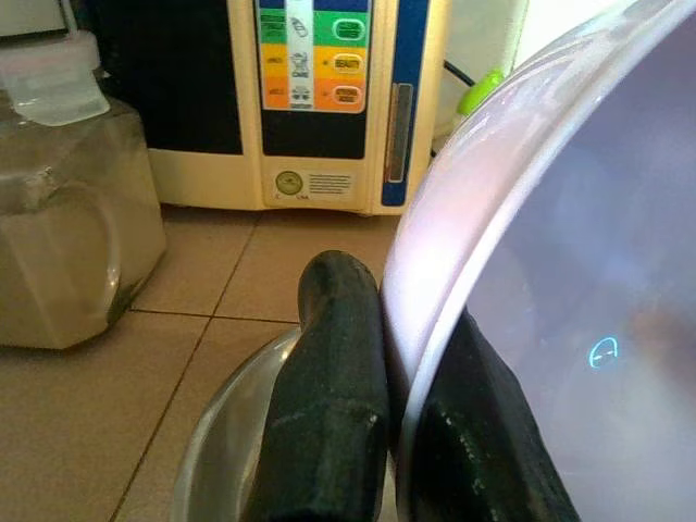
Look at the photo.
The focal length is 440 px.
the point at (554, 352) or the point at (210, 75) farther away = The point at (210, 75).
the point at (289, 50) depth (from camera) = 272 mm.
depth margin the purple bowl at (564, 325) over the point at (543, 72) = 73 mm.
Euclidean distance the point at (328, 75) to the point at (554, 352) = 217 mm.
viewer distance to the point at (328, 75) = 280 mm.
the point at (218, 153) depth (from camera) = 308 mm.
